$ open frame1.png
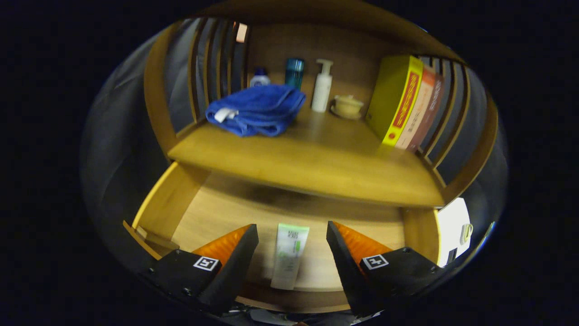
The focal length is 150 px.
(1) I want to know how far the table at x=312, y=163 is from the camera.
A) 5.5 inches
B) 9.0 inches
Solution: B)
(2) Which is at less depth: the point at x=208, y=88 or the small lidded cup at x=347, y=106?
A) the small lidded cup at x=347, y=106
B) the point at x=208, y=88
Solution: B)
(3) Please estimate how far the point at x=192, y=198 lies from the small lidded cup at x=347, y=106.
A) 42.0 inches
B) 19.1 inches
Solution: B)
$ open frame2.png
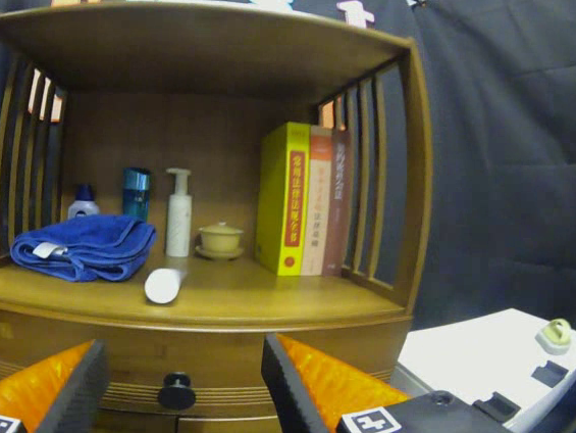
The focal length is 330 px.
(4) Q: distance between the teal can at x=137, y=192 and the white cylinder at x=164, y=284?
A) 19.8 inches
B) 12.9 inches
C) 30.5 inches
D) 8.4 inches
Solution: B)
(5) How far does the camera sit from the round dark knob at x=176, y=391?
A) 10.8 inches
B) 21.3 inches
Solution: A)
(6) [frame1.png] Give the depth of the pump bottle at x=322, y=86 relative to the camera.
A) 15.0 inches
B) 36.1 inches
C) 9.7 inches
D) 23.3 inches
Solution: A)
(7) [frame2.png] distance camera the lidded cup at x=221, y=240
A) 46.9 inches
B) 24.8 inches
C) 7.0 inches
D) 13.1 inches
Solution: B)
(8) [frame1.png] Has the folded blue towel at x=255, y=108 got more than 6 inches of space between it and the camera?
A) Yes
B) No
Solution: A)
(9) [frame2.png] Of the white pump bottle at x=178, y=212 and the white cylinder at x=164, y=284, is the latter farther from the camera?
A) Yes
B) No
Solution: B)
